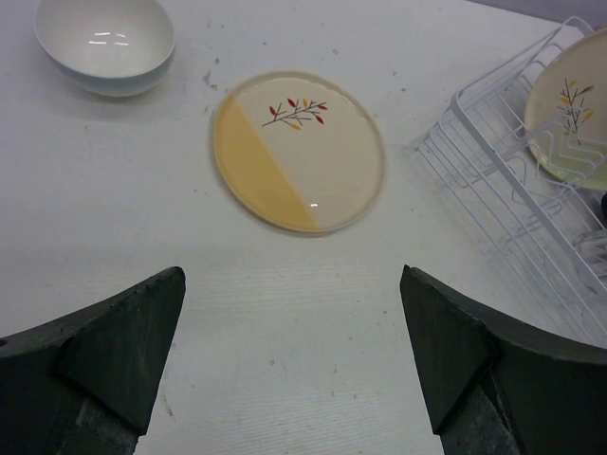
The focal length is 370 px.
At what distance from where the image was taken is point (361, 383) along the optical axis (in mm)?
374

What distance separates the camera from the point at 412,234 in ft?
1.47

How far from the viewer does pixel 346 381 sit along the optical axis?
1.215ft

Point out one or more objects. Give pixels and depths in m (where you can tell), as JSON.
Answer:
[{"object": "yellow-and-cream plate", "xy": [299, 150], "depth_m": 0.426}, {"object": "small white bowl", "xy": [104, 43], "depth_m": 0.385}, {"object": "rack", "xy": [503, 189]}]

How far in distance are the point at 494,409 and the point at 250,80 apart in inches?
16.90

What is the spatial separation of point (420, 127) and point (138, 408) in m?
0.49

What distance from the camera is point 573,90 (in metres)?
0.49

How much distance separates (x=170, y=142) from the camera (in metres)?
0.39

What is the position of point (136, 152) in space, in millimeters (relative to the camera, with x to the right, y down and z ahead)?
(-177, -80, 374)

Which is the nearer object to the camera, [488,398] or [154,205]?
[488,398]

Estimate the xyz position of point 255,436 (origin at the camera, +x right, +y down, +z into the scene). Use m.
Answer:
(-0.049, 0.186, 0.331)

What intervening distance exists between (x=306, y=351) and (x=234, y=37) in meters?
0.38

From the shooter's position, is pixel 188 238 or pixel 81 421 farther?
pixel 188 238

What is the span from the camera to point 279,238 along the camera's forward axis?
39.4 centimetres

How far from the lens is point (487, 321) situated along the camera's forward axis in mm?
88

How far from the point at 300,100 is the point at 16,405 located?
42.8cm

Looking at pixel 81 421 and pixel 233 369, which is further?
pixel 233 369

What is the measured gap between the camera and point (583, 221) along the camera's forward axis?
546mm
